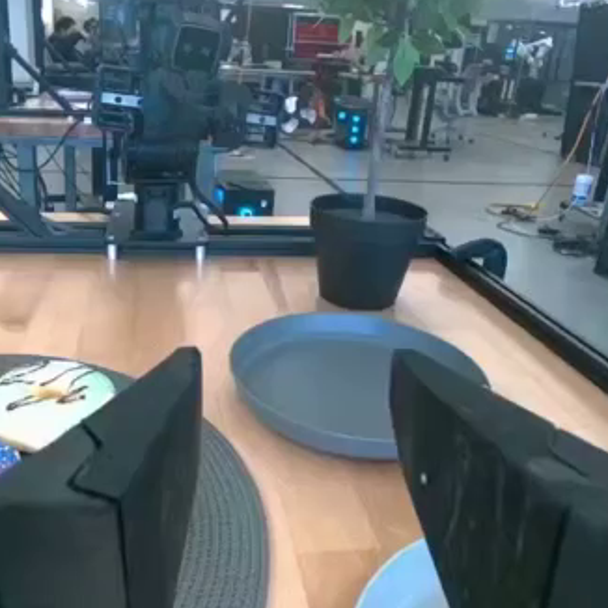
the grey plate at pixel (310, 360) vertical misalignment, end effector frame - 18 cm down.
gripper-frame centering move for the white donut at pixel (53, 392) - 13 cm to the left; 14 cm down.
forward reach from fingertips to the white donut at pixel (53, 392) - 24 cm.
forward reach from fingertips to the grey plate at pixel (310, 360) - 35 cm.
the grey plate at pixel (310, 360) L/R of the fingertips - Right.
